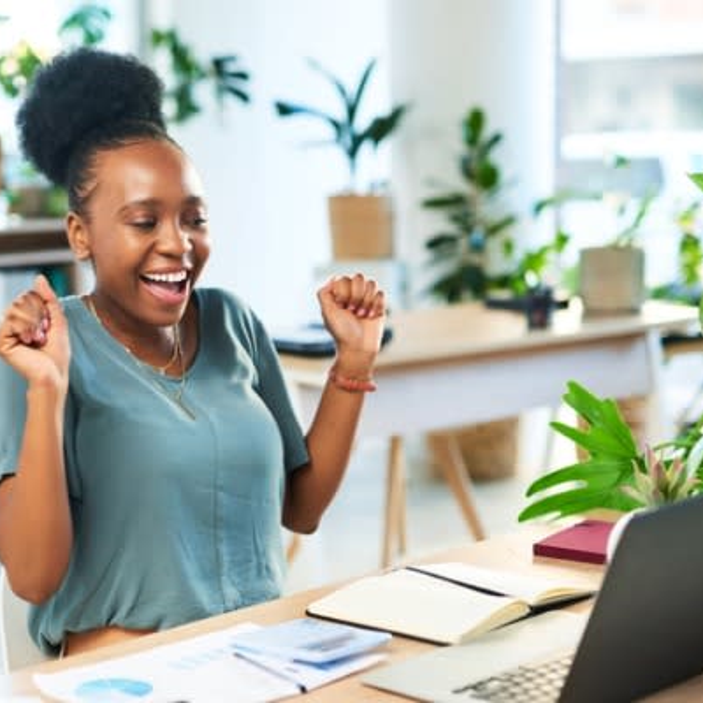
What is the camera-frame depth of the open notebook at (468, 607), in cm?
199.3
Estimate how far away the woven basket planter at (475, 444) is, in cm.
641.8
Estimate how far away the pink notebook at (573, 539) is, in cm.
223.2
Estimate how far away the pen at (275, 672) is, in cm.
175.4
